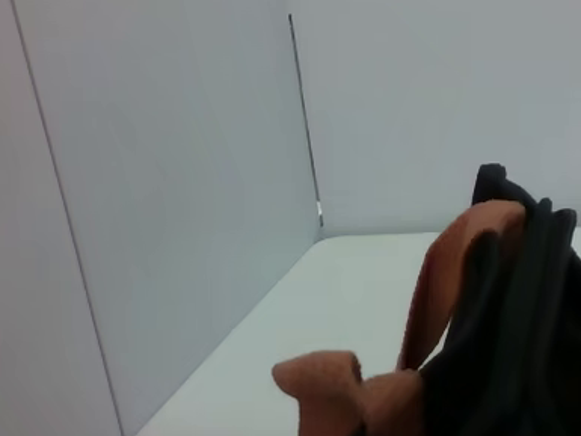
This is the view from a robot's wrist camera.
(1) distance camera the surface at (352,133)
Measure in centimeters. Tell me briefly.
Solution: Seen from the camera, the surface at (352,133) lies at a depth of 90.8 centimeters.
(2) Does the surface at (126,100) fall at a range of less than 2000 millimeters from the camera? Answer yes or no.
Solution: Yes.
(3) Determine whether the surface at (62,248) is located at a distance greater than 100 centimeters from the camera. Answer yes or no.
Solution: No.
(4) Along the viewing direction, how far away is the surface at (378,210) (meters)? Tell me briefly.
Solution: The camera sees the surface at (378,210) at a depth of 0.927 meters.
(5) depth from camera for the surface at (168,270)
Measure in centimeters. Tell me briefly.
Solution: The estimated depth of the surface at (168,270) from the camera is 68.1 centimeters.
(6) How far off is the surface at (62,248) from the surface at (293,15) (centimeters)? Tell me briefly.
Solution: Measured in 3D, the distance from the surface at (293,15) to the surface at (62,248) is 40.8 centimeters.
